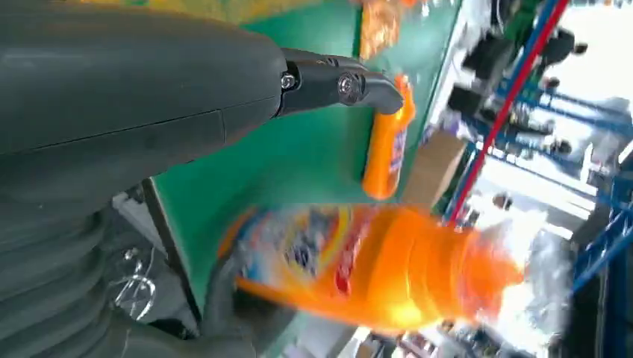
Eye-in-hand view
Point [292, 121] has a depth from the camera of 44.2 centimetres.
Checking point [403, 84] against point [215, 245], the one with less depth is point [215, 245].
The direct distance between point [215, 245] and point [403, 84] works out to 42.0 centimetres.
